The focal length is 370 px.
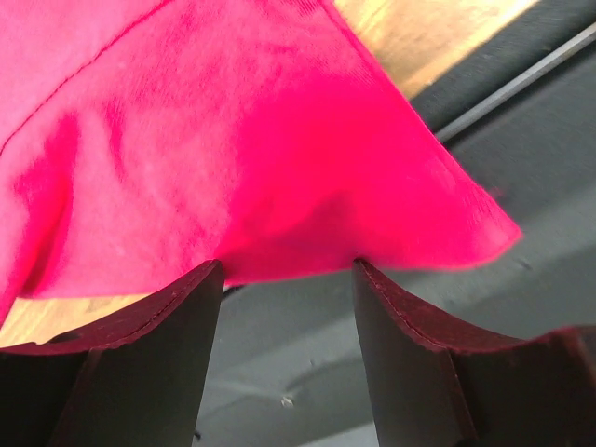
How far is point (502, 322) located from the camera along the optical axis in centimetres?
16.1

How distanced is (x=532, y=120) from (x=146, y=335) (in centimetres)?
12.6

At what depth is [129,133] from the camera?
13.0cm

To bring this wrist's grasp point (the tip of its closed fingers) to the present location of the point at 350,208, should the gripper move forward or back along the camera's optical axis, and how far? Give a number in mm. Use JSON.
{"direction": "back", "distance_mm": 20}

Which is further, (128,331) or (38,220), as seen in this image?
(38,220)

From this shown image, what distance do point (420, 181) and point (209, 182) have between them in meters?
0.074

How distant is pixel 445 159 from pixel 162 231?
0.111 meters

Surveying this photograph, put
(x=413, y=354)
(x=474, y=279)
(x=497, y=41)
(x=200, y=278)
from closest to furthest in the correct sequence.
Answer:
(x=413, y=354) < (x=497, y=41) < (x=200, y=278) < (x=474, y=279)

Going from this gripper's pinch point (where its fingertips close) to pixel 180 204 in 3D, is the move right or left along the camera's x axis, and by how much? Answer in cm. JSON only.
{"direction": "left", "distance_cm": 4.1}

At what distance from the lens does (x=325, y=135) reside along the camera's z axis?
11.8 cm

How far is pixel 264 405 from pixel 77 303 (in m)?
0.124

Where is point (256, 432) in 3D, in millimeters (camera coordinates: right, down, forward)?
(-30, 139, 247)

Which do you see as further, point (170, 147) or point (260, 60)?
point (170, 147)

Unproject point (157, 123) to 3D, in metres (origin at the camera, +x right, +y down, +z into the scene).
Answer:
(-0.050, -0.037, 0.126)

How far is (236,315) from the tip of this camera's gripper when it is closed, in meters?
0.049

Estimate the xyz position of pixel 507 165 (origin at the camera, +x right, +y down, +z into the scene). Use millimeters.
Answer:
(70, -21, 122)

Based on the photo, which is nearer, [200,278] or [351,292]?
[200,278]

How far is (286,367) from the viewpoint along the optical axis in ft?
0.656

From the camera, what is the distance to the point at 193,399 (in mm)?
116

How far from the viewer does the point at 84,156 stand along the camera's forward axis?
0.138m

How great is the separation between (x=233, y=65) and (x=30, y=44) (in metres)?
0.068

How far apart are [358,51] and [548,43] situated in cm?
5.3

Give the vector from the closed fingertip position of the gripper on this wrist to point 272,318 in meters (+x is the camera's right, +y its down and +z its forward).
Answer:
(-0.008, 0.027, 0.029)

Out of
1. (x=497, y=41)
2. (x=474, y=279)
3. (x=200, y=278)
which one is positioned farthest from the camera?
(x=474, y=279)

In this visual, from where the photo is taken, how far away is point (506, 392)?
47 millimetres

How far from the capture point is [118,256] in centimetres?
15.9

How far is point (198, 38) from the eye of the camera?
0.109 m
